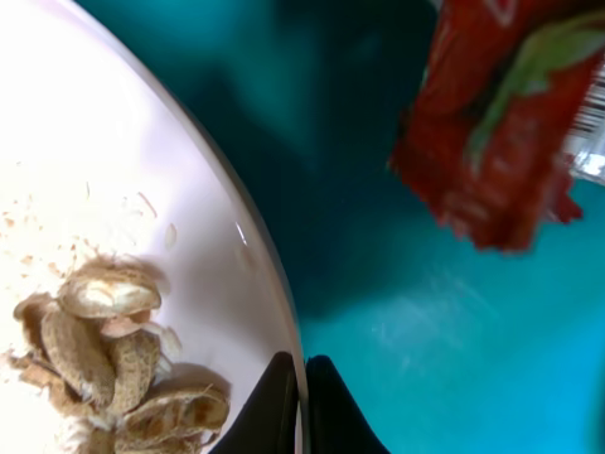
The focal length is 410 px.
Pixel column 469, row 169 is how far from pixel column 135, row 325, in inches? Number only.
3.5
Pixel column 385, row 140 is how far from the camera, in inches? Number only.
3.4
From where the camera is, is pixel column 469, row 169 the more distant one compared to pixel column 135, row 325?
No
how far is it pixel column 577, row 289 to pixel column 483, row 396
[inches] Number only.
1.5
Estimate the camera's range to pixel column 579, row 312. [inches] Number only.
3.7
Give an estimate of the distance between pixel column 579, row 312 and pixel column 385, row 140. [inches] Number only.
2.3
